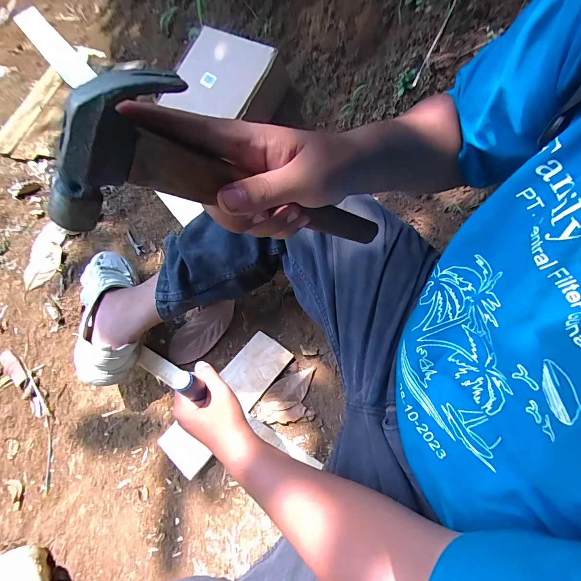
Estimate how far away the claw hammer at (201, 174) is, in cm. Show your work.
Edge pixels: (47, 214), (377, 226)
True size parallel to the image plane ≈ 25.9 cm
Size in pixels = √((377 − 47)² + (226 − 214)²) = 330 px
Focal length ≈ 310 px
Distance = focal length × true size ÷ size in pixels = 310 × 25.9 ÷ 330 = 24.3 cm
